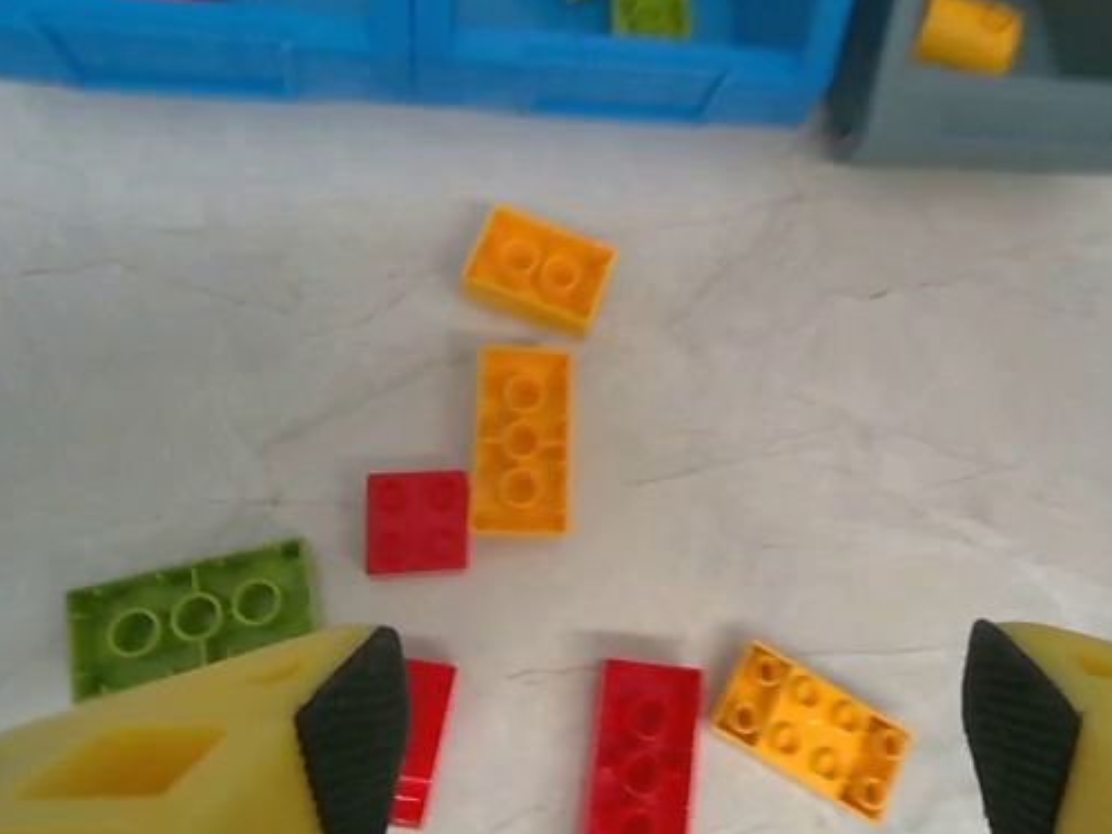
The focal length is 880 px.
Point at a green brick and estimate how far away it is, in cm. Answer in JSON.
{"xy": [190, 618], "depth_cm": 25.2}
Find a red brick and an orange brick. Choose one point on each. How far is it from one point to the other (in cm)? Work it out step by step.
Red brick: pixel (642, 761), depth ≈ 26.8 cm
Orange brick: pixel (814, 721), depth ≈ 28.5 cm
Offset in the image plane ≈ 5.6 cm
Depth offset = 28.5 - 26.8 = 1.7 cm
Distance = √(offset in the image plane² + depth offset²) = √(5.6² + 1.7²) = 5.9 cm
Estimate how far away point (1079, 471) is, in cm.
36.4
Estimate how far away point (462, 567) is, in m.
0.28
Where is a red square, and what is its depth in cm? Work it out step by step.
Location: (415, 522)
Opposite edges: (366, 522), (466, 522)
Size in the image = 466 - 366 = 100 px
Real size ≈ 3.1 cm
Distance = focal length × real size / size in the image = 880 × 3.1 / 100 = 27.3 cm
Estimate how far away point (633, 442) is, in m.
0.32
